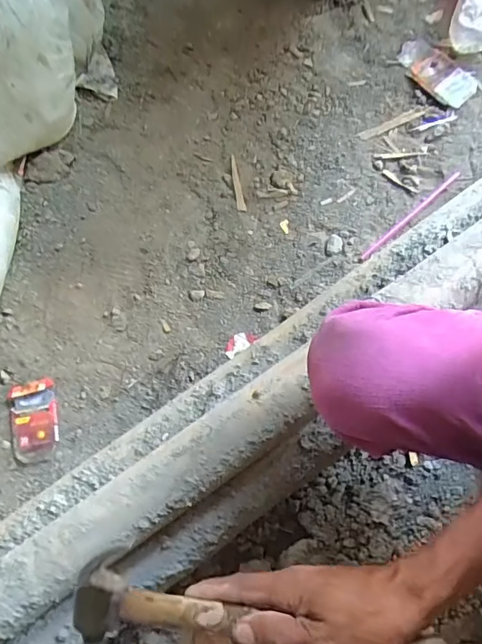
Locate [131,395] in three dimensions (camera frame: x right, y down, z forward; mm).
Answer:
(-183, 121, 778)

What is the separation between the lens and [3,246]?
806mm

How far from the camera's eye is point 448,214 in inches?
25.98

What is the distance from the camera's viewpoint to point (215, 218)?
0.837m

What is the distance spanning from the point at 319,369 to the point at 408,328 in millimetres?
80

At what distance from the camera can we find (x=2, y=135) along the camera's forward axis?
762mm

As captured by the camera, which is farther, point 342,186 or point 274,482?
point 342,186

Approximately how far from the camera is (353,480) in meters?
0.690

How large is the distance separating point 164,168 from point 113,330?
1.040ft

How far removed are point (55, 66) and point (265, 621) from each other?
0.827 meters

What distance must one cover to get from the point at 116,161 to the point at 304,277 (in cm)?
42.4

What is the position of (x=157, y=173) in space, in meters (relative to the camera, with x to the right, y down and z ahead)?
(-0.155, -0.275, 0.870)

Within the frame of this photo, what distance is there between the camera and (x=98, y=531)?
520 mm

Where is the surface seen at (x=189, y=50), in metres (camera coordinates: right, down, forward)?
(-0.101, -0.534, 0.921)

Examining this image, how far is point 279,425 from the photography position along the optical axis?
546mm

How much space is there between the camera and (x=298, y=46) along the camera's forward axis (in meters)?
0.907

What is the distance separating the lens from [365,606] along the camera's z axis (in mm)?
305

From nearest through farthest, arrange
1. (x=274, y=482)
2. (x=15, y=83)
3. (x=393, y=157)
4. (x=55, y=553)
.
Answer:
1. (x=55, y=553)
2. (x=274, y=482)
3. (x=15, y=83)
4. (x=393, y=157)

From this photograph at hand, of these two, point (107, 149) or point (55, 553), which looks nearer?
point (55, 553)

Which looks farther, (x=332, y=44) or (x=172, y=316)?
(x=332, y=44)

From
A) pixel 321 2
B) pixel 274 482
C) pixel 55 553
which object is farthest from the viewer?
pixel 321 2

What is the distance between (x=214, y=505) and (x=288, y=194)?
53.6 centimetres

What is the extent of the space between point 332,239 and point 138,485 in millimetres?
505
